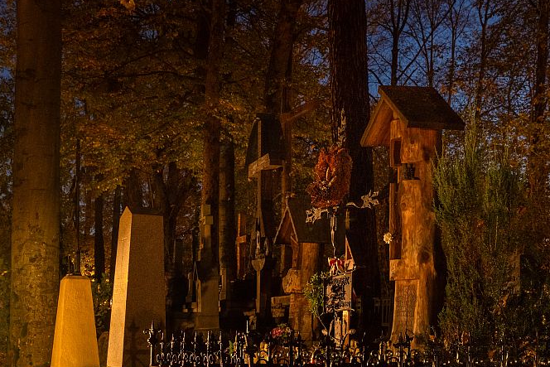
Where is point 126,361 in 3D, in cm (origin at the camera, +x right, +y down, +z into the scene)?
(-177, 212, 1109)

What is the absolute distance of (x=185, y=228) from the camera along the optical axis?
43.8 m

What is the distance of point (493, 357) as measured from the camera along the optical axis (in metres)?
7.72

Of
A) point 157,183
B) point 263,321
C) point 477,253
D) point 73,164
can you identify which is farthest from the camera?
point 73,164

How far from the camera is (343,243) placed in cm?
1325

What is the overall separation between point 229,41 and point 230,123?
3.16 metres

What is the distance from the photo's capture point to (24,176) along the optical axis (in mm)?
12905

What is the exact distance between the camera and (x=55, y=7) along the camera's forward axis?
13.3m

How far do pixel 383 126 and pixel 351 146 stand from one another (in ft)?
5.05

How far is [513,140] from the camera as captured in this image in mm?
23647

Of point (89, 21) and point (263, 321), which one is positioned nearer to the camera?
point (263, 321)

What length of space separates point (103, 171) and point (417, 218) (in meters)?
18.5

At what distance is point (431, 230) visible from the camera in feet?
34.9

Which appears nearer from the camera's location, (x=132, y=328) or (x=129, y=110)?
(x=132, y=328)

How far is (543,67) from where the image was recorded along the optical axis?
26.0 meters

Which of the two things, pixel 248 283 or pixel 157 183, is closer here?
pixel 248 283

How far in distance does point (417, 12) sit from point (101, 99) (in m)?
16.2

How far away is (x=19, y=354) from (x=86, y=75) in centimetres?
1509

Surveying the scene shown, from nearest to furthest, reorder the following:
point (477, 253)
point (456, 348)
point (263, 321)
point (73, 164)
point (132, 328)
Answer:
1. point (456, 348)
2. point (477, 253)
3. point (132, 328)
4. point (263, 321)
5. point (73, 164)

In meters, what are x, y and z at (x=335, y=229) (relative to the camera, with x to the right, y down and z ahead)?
(0.84, 0.65, 13.16)

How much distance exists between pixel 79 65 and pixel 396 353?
19.3 meters

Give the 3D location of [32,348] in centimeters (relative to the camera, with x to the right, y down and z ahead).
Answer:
(-328, 224, 1267)

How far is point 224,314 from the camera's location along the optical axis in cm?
1944
